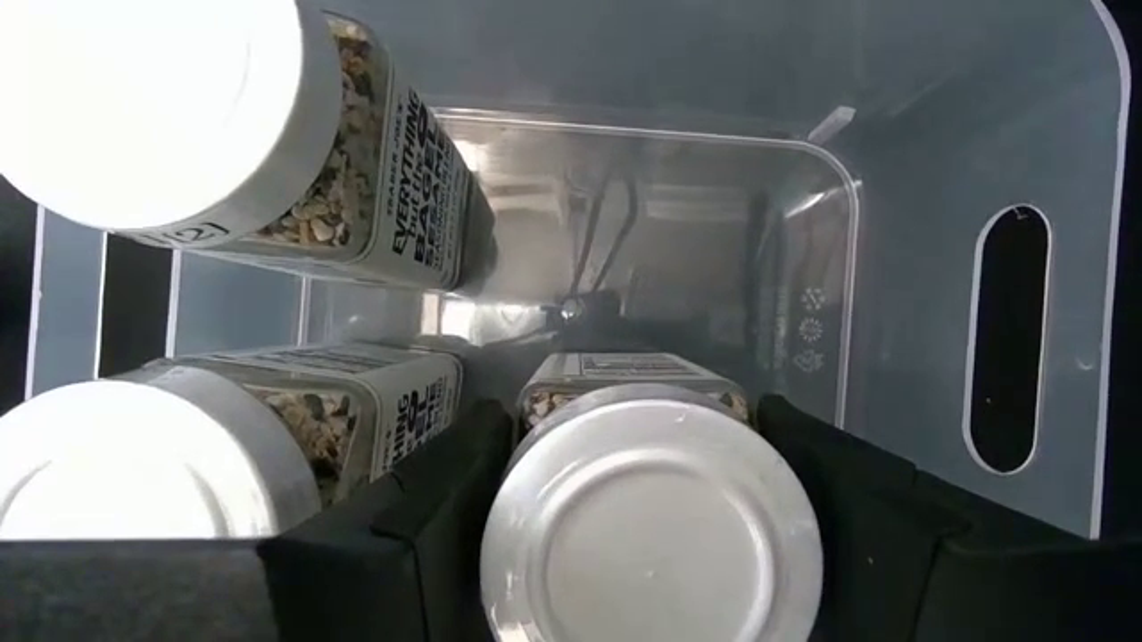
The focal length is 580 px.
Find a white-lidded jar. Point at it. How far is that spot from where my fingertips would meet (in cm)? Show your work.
Where the fingertips would meet: at (629, 427), depth ≈ 11.0 cm
White-lidded jar: at (652, 534), depth ≈ 7.1 cm
Forward = object depth - fingertip depth = 7.1 - 11.0 = -3.9 cm
Right of the fingertips ≈ -0.1 cm
Down from the fingertips ≈ 0.7 cm
Total distance = sqrt(forward^2 + right^2 + down^2) = sqrt((-3.9)^2 + (-0.1)^2 + 0.7^2) = 4.0 cm
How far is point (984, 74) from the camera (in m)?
0.122
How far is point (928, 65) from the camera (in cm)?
13.0
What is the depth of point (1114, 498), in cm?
10.2
